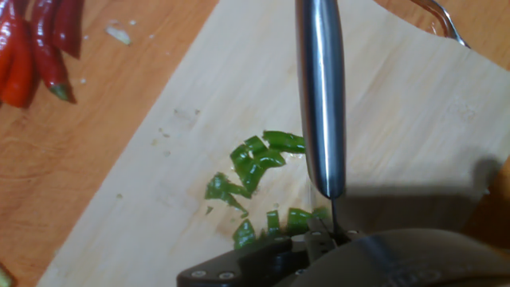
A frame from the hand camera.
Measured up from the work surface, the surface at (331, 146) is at 0.12 metres.
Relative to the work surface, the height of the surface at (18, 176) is 0.00 metres.
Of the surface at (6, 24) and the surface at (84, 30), the surface at (6, 24) is higher.
